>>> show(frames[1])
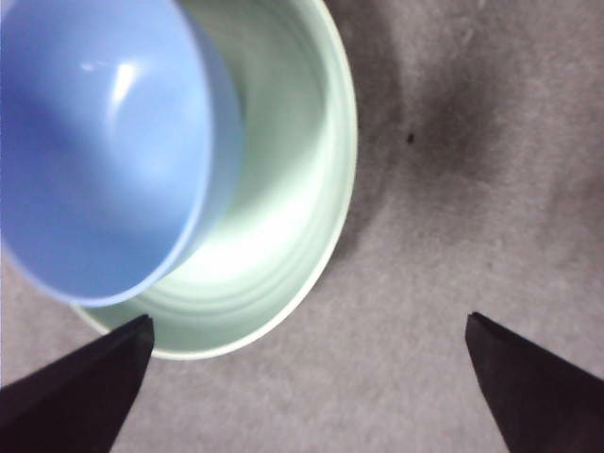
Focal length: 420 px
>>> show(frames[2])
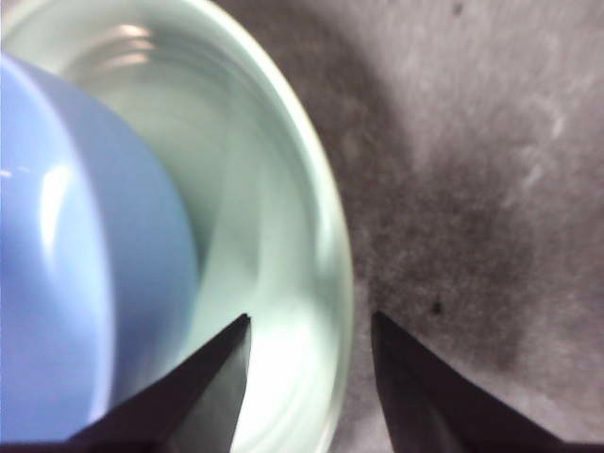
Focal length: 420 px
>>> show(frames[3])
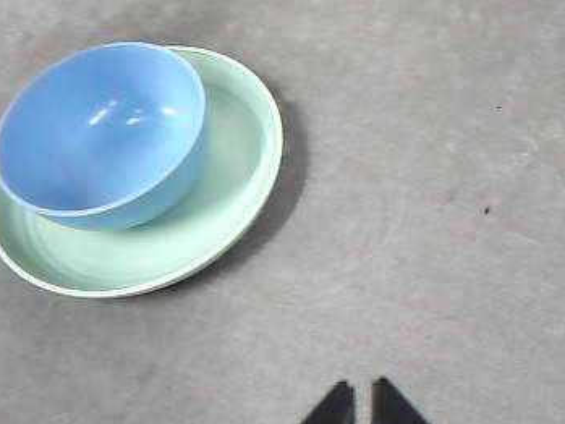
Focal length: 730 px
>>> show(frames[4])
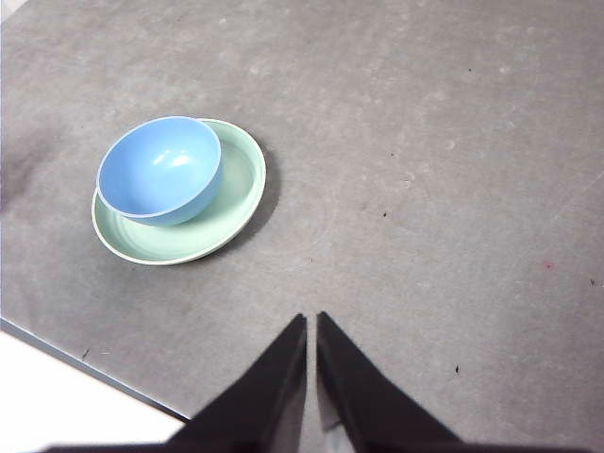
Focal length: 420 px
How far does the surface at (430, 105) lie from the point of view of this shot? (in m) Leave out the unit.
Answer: 0.520
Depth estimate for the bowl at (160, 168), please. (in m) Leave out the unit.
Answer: 0.506
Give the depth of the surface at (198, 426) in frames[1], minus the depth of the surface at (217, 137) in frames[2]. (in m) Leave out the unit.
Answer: 0.093
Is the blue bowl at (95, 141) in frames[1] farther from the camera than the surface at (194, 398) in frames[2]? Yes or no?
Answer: Yes
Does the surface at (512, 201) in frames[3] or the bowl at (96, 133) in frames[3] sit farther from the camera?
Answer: bowl at (96, 133) in frames[3]
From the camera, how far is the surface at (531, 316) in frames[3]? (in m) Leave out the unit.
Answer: 0.398
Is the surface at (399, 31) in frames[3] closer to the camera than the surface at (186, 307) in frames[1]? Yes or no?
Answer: No
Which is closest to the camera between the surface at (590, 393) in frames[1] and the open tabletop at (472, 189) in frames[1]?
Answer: surface at (590, 393) in frames[1]
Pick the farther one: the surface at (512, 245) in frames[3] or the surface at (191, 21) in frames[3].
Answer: surface at (191, 21) in frames[3]
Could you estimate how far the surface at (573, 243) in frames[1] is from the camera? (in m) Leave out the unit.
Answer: 0.158
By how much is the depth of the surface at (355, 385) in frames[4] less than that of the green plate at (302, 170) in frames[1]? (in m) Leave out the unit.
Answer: 0.112
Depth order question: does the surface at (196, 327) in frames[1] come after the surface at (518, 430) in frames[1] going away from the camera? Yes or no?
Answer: Yes
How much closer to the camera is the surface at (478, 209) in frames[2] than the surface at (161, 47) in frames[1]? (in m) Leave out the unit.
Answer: 0.101
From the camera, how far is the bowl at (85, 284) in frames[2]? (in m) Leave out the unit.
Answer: 0.181
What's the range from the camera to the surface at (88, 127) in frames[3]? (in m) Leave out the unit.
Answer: 0.521
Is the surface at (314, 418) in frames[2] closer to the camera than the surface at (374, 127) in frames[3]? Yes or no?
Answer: Yes
